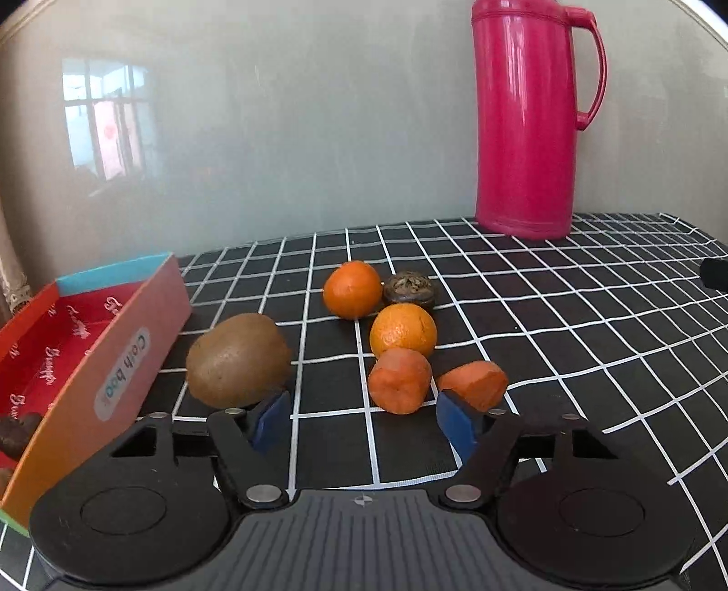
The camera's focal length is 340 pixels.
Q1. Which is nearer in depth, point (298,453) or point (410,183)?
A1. point (298,453)

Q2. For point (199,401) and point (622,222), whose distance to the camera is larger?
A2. point (622,222)

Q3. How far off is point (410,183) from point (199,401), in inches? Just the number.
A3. 15.0

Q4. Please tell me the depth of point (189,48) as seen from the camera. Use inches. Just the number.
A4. 12.0

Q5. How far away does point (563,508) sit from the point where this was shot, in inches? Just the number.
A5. 1.9

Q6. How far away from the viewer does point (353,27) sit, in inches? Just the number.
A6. 12.7

